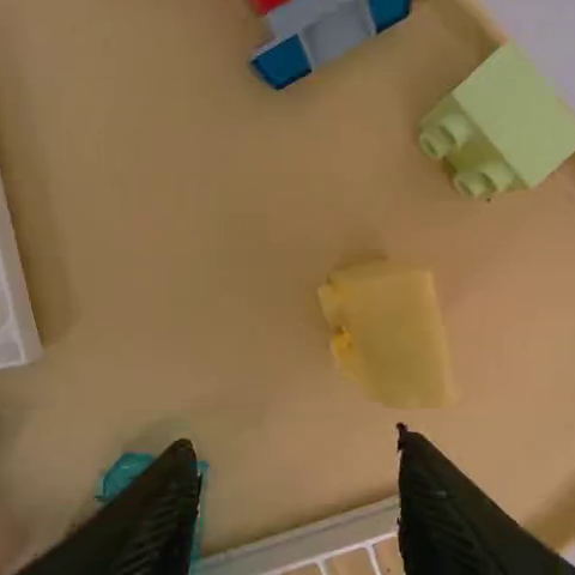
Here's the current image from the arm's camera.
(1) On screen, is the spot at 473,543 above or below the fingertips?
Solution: The spot at 473,543 appears below the fingertips in the 2D image.
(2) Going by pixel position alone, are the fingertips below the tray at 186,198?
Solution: Yes.
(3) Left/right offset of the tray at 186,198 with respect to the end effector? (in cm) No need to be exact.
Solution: Close to 4 cm to the left.
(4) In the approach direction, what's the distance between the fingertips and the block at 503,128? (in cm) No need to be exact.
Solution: 5 cm more.
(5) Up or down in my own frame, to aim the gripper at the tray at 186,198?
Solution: In the tool frame, the vertical direction toward the tray at 186,198 is up.
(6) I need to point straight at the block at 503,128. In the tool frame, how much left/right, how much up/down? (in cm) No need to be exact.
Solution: It's 5 cm to the right and 6 cm up in the gripper's frame.
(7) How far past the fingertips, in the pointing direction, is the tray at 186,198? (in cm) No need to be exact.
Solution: 8 cm ahead.
